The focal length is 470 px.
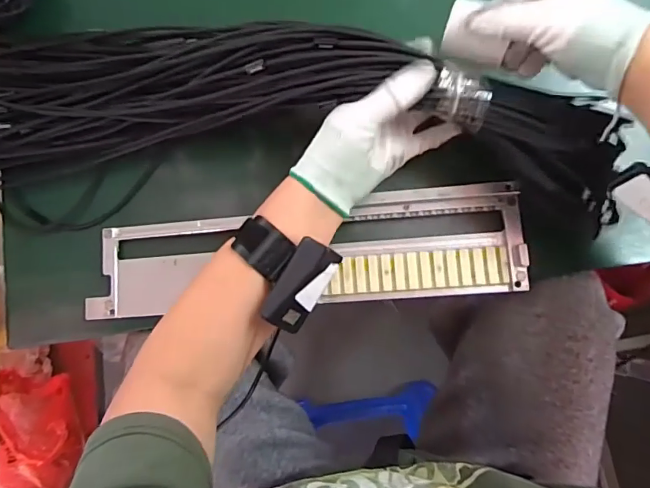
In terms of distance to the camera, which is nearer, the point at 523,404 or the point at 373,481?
the point at 373,481

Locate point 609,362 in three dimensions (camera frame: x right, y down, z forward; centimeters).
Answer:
(26.0, 10.9, 42.9)

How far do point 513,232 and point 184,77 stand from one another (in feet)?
1.10

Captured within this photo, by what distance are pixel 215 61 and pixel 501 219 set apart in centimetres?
30.0

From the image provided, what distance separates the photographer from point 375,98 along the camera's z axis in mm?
374

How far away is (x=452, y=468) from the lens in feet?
1.19

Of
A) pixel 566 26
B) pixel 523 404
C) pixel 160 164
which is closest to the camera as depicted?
pixel 566 26

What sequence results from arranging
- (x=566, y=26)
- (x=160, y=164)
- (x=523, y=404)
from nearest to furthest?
(x=566, y=26) → (x=523, y=404) → (x=160, y=164)

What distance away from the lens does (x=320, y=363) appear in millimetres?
1203

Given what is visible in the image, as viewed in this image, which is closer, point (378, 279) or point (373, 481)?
point (373, 481)

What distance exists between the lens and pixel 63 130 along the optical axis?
0.45 m

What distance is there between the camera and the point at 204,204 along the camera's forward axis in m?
0.46

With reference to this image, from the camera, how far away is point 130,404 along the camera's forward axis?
0.34 meters

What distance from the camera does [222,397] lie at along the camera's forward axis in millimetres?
375

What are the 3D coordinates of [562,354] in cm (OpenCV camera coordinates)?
(21.1, 9.9, 41.7)

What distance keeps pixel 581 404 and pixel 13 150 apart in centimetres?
58.4

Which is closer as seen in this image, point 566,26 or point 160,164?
point 566,26

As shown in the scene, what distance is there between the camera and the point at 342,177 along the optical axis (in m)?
0.39

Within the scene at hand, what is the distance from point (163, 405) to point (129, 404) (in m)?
0.02

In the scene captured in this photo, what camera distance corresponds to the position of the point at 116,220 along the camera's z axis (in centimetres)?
46.9

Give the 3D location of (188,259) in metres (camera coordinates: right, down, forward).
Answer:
(-0.133, 0.016, 0.451)

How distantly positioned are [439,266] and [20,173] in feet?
1.43

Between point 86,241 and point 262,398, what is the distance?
0.24 m
